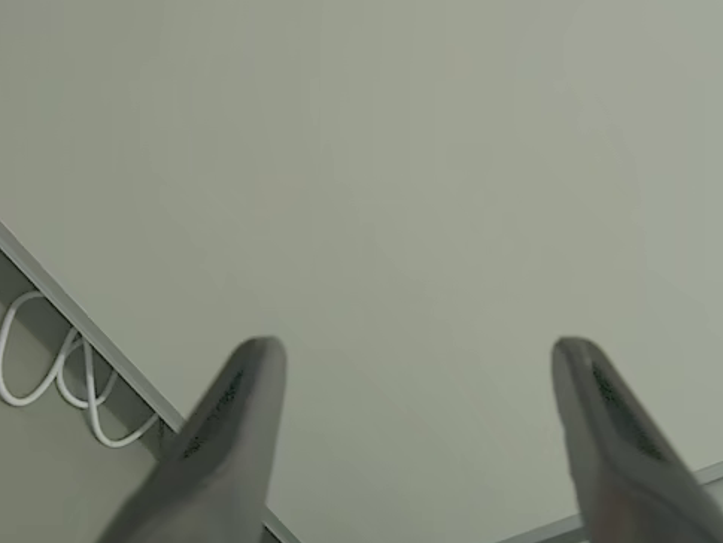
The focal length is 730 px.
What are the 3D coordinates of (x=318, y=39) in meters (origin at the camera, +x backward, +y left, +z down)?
(-0.606, 0.034, -0.187)

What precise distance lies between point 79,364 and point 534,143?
1.774ft

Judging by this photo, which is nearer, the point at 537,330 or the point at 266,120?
the point at 266,120

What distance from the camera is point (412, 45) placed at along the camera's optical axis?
0.602 meters

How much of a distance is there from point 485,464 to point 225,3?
0.547 meters

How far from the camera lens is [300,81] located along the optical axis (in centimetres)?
62.4

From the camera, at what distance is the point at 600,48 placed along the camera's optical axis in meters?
0.590

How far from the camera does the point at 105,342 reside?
0.767 m

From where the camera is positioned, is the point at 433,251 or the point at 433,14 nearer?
the point at 433,14

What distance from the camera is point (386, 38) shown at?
0.601 m

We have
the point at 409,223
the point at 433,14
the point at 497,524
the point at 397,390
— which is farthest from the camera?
the point at 497,524

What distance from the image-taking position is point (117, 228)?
70.5 centimetres

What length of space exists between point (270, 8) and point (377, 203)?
0.185 m

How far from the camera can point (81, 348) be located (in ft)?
2.772

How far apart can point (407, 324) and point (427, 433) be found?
14.8 cm

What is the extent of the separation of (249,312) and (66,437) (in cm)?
23.3

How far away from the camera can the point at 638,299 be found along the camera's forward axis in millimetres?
702

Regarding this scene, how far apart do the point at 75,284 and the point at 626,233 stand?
1.743 feet

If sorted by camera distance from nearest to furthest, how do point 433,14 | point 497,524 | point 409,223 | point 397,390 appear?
point 433,14
point 409,223
point 397,390
point 497,524

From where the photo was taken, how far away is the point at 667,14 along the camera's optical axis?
57.3 cm

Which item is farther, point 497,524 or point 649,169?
point 497,524

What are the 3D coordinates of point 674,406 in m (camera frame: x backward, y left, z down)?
(-0.763, -0.342, 0.148)

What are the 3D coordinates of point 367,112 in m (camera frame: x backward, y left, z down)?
(-0.632, -0.006, -0.135)
